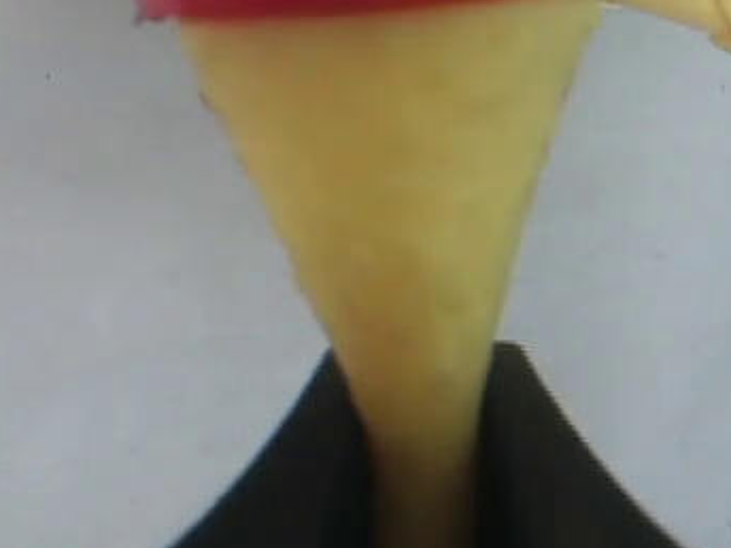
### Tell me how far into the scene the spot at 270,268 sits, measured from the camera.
38.4 centimetres

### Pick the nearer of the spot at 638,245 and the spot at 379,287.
The spot at 379,287

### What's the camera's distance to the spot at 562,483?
8.8 centimetres

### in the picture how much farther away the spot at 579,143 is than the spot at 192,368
11.5 centimetres

